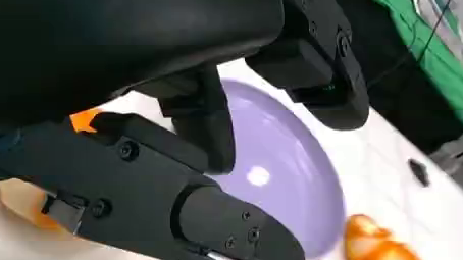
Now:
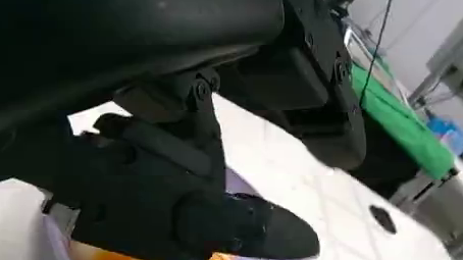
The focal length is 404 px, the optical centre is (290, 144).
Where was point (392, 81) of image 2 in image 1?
[457, 38]
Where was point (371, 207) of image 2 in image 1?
[410, 161]
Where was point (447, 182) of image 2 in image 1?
out of view
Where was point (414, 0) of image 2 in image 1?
out of view
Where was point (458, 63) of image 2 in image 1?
out of view
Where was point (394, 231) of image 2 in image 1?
[425, 184]
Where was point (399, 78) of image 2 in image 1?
out of view
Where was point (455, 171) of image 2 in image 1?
out of view
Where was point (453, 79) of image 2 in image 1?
out of view
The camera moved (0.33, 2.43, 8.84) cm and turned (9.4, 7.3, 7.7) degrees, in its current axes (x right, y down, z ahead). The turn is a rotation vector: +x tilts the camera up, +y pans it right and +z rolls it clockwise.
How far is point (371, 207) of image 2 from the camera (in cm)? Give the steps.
Same point in image 1: (410, 161)
Lens distortion: small
Without the rotation = (410, 161) rotated by (-9.4, -7.3, -7.7) degrees = (363, 214)
Parallax in x = 363 - 371 = -8 px, too small to triangulate
Estimated depth ~ 62.6 cm
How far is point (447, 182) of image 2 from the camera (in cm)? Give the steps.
Same point in image 1: out of view, so can't triangulate
Estimated depth ~ 99.9 cm
